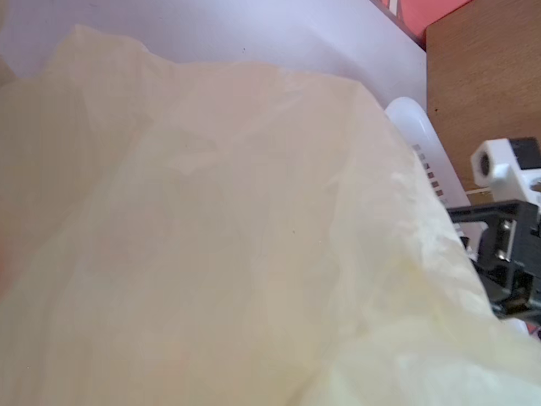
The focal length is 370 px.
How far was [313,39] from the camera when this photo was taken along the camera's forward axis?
41.3 centimetres

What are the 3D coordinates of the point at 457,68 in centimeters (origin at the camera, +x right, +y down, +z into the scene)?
(27.1, -18.0, 51.7)

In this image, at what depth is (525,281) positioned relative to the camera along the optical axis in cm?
23.2

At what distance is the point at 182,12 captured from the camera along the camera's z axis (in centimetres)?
32.1

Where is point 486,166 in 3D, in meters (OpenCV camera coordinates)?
(0.193, -0.030, 0.312)

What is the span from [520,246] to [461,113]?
31.7 centimetres

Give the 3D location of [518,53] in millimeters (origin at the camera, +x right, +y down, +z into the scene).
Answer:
(316, -177, 450)

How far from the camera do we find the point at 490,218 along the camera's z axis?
249mm

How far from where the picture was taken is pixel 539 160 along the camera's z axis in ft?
0.948

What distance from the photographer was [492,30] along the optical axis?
484 mm

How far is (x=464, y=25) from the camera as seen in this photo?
52.1cm

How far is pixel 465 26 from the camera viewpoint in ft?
1.702

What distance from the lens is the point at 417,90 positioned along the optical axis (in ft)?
1.762
